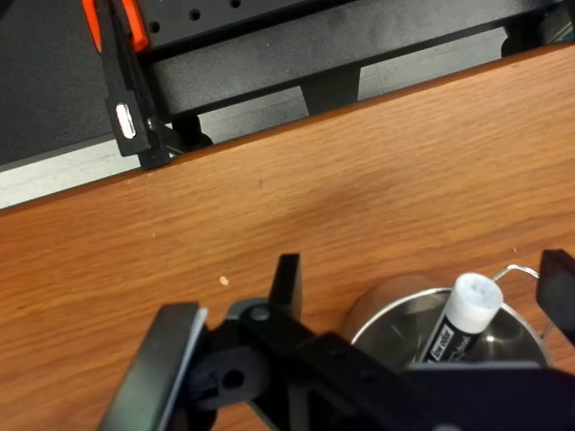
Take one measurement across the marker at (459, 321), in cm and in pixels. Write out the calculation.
Real size ~ 1.6 cm
Opposite edges: (442, 313), (482, 332)
Size in pixels = sqrt((482 - 442)**2 + (332 - 313)**2) = 44 px
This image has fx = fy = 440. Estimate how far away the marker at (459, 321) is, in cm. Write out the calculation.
Distance from the camera = focal length * real size / size in pixels = 440 * 1.6 / 44 = 16.0 cm
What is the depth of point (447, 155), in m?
0.243
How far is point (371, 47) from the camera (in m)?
0.260
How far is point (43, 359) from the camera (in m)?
0.242
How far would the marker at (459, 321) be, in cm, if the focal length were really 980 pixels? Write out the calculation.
Distance from the camera = focal length * real size / size in pixels = 980 * 1.6 / 44 = 35.6 cm
